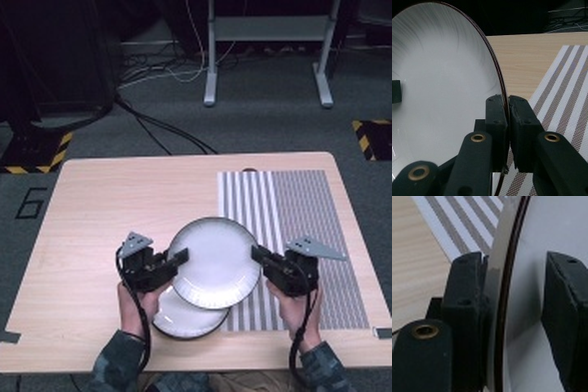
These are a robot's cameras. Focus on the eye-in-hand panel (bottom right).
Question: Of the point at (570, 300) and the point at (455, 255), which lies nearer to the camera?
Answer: point at (570, 300)

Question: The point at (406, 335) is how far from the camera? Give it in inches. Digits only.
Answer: 2.8

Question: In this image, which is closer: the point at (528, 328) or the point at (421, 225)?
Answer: point at (528, 328)

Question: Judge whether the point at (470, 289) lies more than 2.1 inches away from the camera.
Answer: Yes.

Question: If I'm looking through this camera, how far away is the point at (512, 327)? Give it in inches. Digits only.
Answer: 3.9

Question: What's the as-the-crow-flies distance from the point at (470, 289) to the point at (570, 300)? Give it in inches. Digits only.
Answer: 1.0

